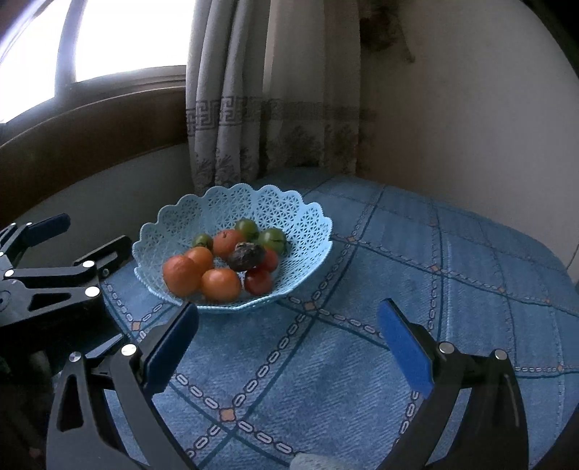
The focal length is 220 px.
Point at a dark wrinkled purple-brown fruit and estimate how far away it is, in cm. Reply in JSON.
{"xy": [246, 256], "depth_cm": 20.1}
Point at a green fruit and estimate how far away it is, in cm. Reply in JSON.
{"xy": [272, 239], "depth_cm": 25.3}
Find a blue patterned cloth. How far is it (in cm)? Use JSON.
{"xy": [276, 382], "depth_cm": 14.6}
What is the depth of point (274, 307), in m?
0.209
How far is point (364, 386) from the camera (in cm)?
14.2
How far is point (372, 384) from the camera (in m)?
0.143
